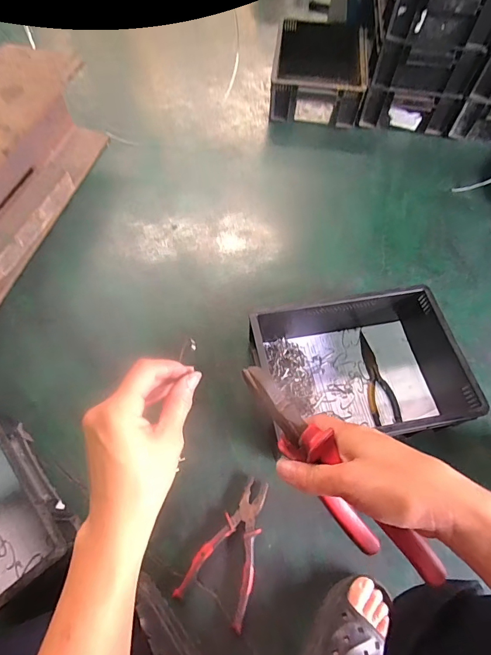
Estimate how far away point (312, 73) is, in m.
1.05
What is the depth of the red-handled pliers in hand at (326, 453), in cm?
28.1
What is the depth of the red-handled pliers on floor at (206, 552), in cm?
58.4
